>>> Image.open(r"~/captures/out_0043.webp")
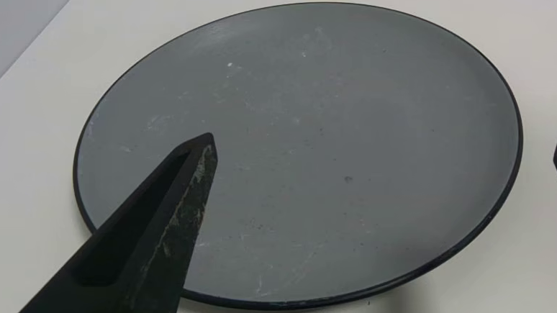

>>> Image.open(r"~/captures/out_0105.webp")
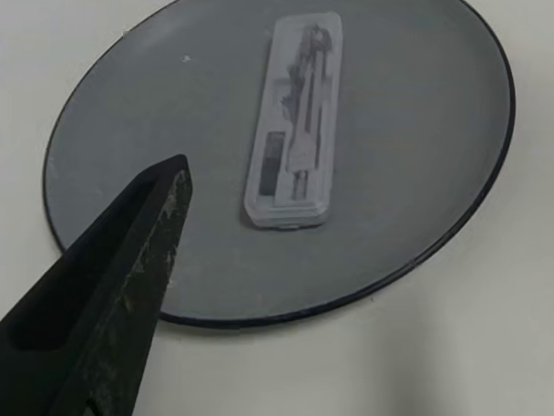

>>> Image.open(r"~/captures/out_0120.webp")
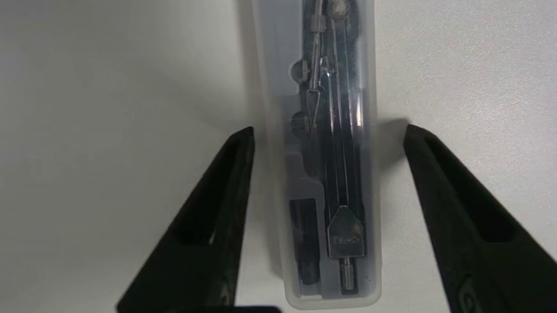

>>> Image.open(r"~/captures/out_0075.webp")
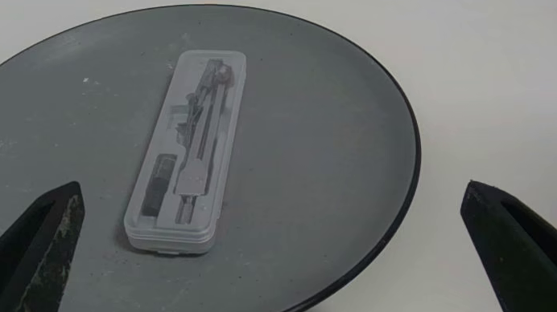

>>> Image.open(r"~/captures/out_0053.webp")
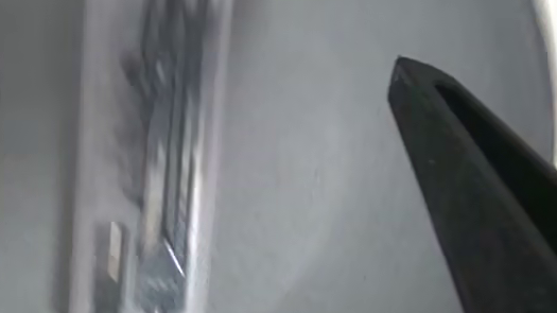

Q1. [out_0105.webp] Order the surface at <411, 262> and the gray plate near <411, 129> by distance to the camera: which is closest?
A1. the surface at <411, 262>

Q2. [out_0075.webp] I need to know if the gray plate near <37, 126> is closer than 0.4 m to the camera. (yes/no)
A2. yes

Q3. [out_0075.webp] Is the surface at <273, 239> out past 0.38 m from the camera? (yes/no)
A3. no

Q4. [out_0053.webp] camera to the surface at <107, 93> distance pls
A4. 0.185 m

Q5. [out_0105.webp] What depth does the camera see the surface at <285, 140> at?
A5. 0.278 m

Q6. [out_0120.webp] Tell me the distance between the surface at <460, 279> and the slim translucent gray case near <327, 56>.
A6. 0.074 m

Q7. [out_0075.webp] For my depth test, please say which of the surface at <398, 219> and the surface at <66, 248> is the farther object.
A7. the surface at <398, 219>

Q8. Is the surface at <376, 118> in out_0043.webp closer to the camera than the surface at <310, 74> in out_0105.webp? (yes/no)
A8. yes

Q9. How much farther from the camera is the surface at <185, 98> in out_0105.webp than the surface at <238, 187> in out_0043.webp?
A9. 0.084 m

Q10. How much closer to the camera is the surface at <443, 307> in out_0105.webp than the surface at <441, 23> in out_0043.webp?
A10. 0.102 m

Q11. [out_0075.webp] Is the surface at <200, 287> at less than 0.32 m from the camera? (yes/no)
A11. yes

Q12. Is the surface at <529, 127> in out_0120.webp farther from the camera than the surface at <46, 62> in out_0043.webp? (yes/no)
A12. no

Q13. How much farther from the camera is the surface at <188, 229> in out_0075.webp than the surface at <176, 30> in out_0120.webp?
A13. 0.077 m

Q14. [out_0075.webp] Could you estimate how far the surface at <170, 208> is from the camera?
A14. 0.209 m

